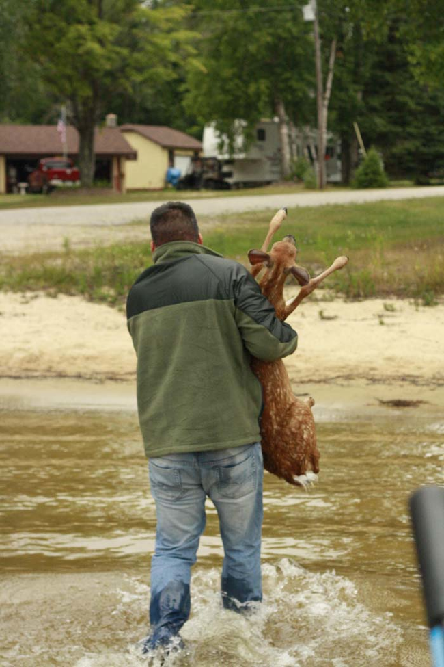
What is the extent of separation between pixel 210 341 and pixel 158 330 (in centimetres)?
22

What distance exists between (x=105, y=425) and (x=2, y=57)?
31648mm

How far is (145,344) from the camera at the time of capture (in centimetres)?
409

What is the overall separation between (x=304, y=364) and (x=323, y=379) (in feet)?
2.10

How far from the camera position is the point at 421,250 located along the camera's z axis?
17000mm

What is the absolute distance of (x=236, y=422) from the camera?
401cm

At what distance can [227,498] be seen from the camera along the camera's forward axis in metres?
4.09

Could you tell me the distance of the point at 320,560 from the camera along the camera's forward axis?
5.79 metres

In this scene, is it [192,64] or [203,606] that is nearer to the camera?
[203,606]

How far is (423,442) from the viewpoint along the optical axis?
27.8 feet

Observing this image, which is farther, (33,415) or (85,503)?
(33,415)

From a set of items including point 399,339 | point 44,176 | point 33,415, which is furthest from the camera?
point 44,176

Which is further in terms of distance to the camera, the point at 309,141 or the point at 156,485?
the point at 309,141

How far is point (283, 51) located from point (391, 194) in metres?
23.3

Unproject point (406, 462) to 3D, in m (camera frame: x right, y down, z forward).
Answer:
(1.43, 1.00, 7.80)

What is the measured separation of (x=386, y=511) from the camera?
258 inches

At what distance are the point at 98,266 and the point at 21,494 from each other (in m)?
9.16

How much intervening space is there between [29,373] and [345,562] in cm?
674

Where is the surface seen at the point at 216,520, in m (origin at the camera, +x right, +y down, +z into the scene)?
(-0.04, 1.22, 6.55)

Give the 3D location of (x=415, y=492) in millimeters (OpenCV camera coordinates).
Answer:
(246, 202, 1278)

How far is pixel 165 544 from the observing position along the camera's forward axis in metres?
4.18

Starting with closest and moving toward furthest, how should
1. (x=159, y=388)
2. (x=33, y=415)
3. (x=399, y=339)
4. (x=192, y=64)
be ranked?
1. (x=159, y=388)
2. (x=33, y=415)
3. (x=399, y=339)
4. (x=192, y=64)

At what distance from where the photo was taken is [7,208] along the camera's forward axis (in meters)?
29.4
